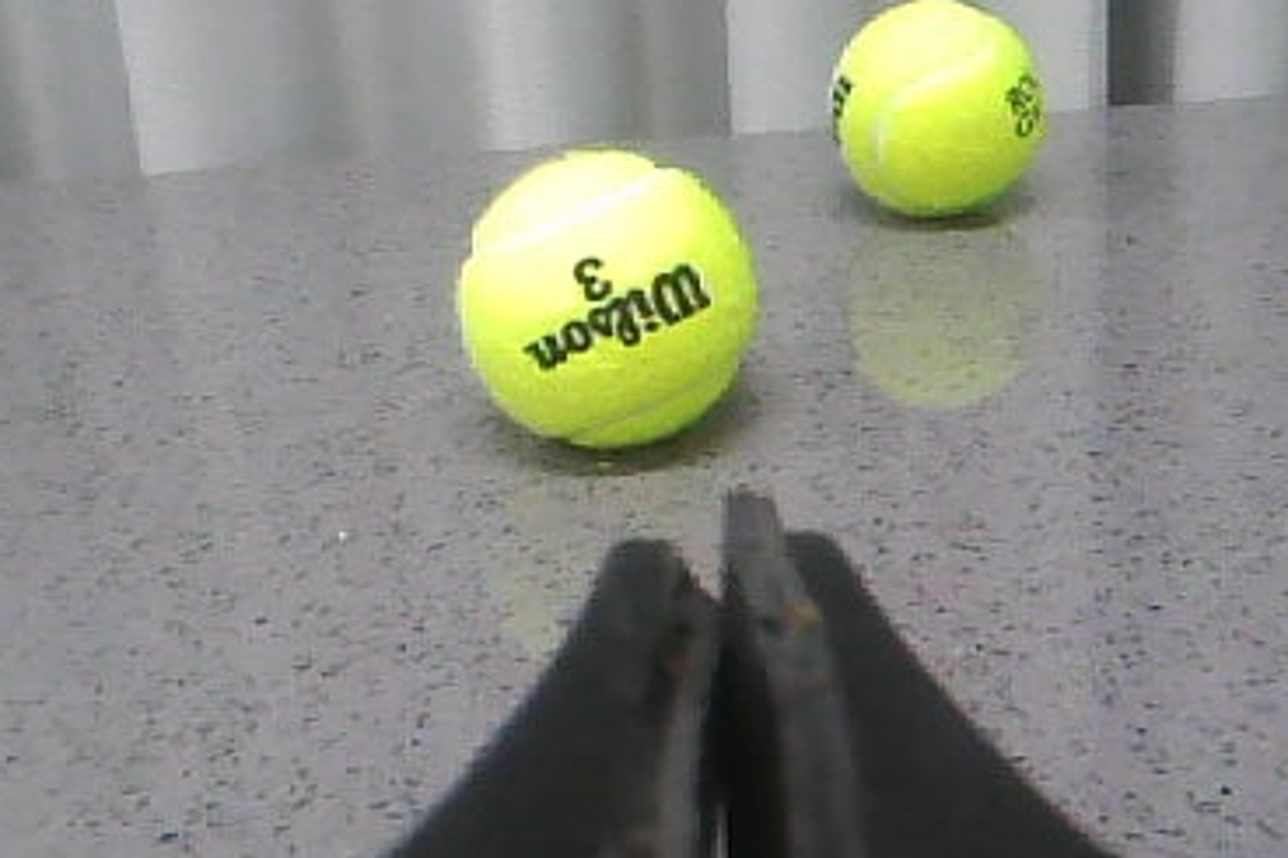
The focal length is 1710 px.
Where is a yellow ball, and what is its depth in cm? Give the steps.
Position in the image: (607, 299)
Edges: (469, 254), (748, 347)
Apparent size = √((748 − 469)² + (347 − 254)²) = 294 px
Physical size ≈ 6.6 cm
Depth = focal length × physical size ÷ apparent size = 1710 × 6.6 ÷ 294 = 38.4 cm
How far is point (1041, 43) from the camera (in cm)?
67.4
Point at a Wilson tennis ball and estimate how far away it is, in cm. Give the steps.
Position in the image: (932, 99)
Edges: (938, 1), (938, 215)
Apparent size = 215 − 1 = 214 px
Physical size ≈ 6.7 cm
Depth = focal length × physical size ÷ apparent size = 1710 × 6.7 ÷ 214 = 53.5 cm
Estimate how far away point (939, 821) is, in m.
0.079
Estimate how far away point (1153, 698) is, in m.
0.291
